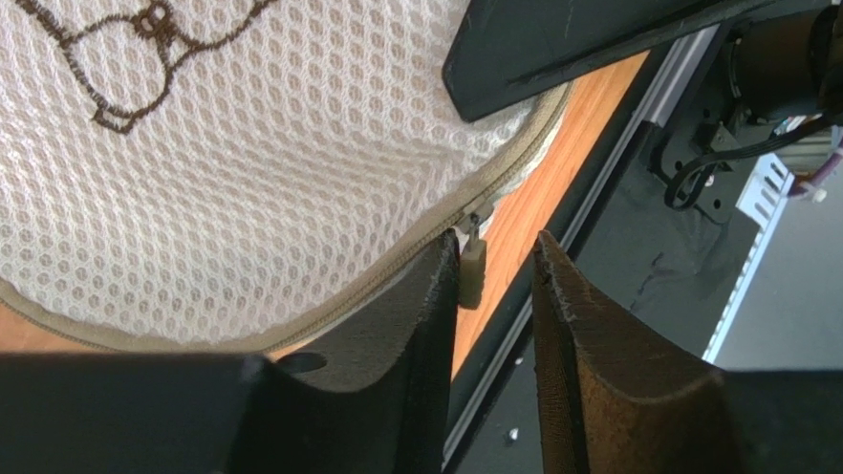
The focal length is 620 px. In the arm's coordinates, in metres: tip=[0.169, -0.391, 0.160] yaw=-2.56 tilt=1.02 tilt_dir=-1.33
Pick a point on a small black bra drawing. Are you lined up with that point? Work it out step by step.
Small black bra drawing: pixel (126, 52)
Spot straight below the gripper: (339, 223)
Gap right in the picture ≈ -0.080 m
Gap up in the picture ≈ 0.044 m
Picture right, in the arm's axes = (cos(yaw), sin(yaw)) = (cos(-2.56), sin(-2.56)) = (-0.836, -0.549)
Picture up, in the arm's axes = (-sin(yaw), cos(yaw)) = (0.549, -0.836)
Move = gap right × picture right + gap up × picture up = -0.080 × (-0.836, -0.549) + 0.044 × (0.549, -0.836) = (0.091, 0.007) m
Target = tip + move = (0.169, -0.391) + (0.091, 0.007) = (0.260, -0.384) m
Length of the move = √(0.091² + 0.007²) = 0.091 m
Lined up (within 0.02 m)? 0.091 ≥ 0.02, so no
